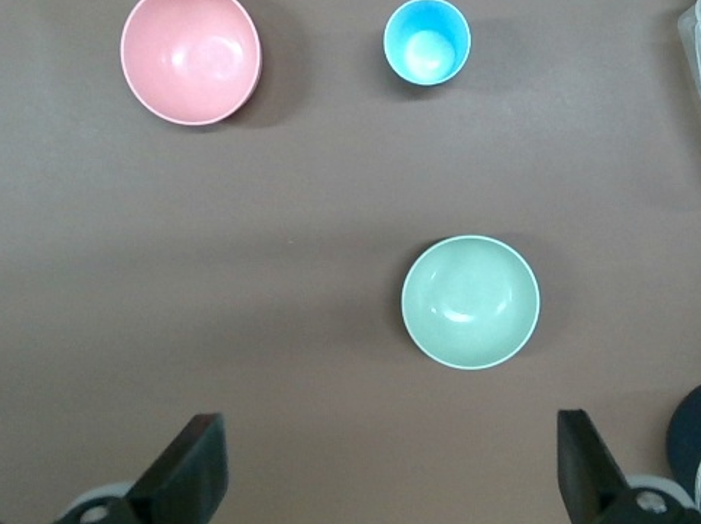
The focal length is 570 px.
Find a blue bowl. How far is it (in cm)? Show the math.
Location: (429, 40)
Edges: (384, 41), (470, 41)
Apparent span = 470 - 384 = 86 px
Physical span: about 8.0 cm
Depth = focal length * physical span / apparent span = 570 * 8.0 / 86 = 53.0 cm
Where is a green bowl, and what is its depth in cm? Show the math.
Location: (471, 294)
Edges: (401, 302), (539, 302)
Apparent span = 539 - 401 = 138 px
Physical span: about 14.2 cm
Depth = focal length * physical span / apparent span = 570 * 14.2 / 138 = 58.7 cm
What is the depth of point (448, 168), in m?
0.59
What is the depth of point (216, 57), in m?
0.58
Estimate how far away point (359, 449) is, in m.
0.63
